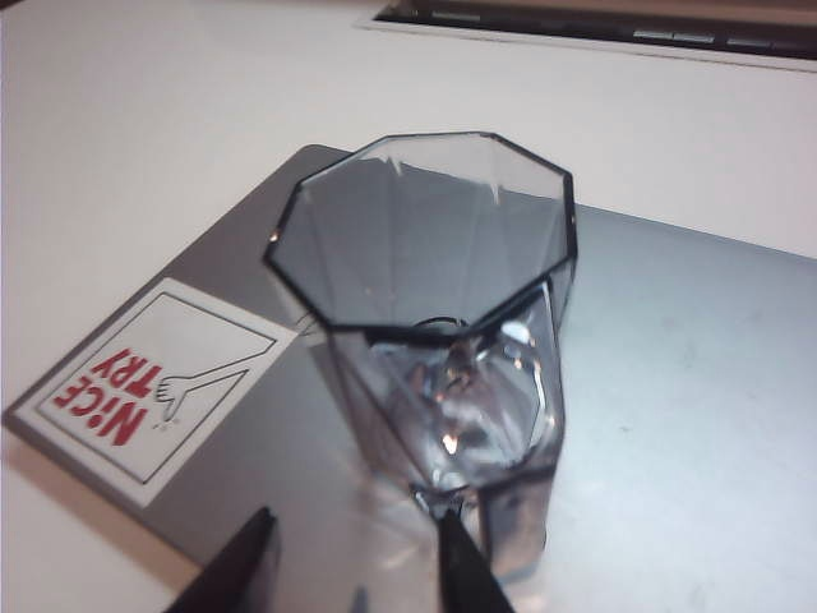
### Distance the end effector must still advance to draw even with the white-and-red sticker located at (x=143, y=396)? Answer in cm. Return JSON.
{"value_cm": 13.0}

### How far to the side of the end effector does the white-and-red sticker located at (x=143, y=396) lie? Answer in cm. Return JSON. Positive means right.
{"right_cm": -11.2}

